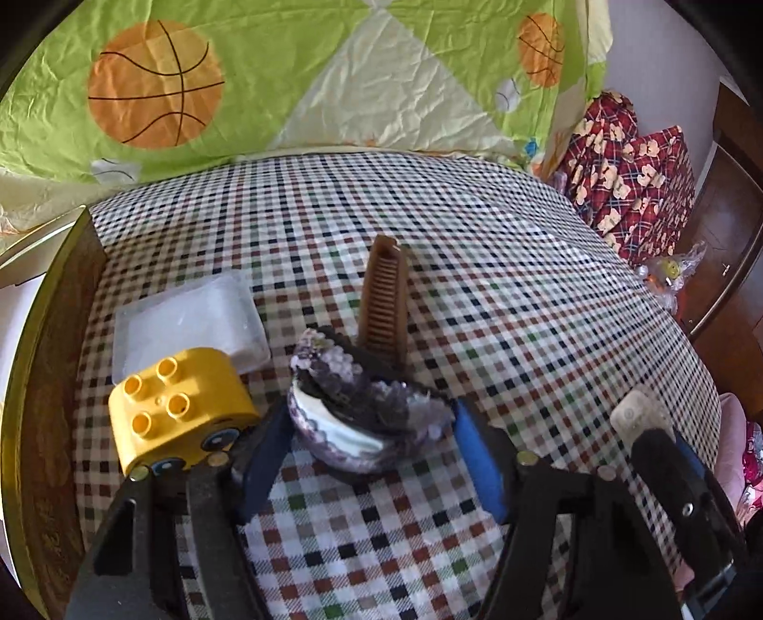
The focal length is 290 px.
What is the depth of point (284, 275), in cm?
17.8
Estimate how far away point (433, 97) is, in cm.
29.7
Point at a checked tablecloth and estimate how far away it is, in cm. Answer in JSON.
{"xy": [477, 248], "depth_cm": 23.6}
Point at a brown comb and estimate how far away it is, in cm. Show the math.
Position in the image: (386, 295)
Endpoints: (360, 299), (406, 303)
Span in pixels = √((406 - 360)² + (303 - 299)²) = 46 px
True span ≈ 2.5 cm
Distance from the camera = focal length × true span / span in pixels = 290 × 2.5 / 46 = 15.8 cm
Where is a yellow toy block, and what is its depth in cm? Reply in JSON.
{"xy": [177, 410], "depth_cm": 7.6}
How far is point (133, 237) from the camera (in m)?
0.185
